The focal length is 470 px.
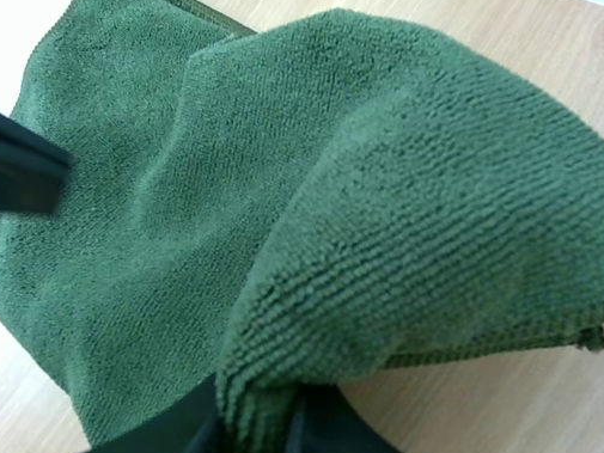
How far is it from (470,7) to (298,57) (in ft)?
0.398

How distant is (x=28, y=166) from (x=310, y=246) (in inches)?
4.53

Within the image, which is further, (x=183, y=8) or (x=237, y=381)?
(x=183, y=8)

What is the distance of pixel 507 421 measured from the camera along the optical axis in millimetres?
156

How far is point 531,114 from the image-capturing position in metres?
0.101

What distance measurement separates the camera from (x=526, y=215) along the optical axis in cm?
9.1

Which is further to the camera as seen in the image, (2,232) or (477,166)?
(2,232)

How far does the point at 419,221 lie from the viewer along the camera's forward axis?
0.321 feet

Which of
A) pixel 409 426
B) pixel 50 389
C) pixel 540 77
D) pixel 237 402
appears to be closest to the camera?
pixel 237 402

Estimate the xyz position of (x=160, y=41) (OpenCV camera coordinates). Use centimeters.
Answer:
(-6.6, -8.7, 22.6)

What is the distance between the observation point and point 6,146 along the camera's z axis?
159mm

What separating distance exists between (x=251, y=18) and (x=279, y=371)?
0.227 meters

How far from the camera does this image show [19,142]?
162 mm

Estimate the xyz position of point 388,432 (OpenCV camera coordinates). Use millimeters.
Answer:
(32, 78, 169)

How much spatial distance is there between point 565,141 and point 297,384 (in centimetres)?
7.7

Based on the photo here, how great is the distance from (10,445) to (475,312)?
236 mm

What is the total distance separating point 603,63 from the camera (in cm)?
18.6

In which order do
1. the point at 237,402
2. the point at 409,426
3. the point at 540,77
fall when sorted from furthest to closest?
the point at 540,77 → the point at 409,426 → the point at 237,402

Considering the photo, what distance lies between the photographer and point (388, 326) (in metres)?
0.098

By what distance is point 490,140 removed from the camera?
0.099 meters

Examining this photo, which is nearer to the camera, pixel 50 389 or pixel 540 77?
pixel 540 77

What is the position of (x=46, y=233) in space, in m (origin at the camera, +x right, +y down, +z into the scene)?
(-0.104, 0.003, 0.194)
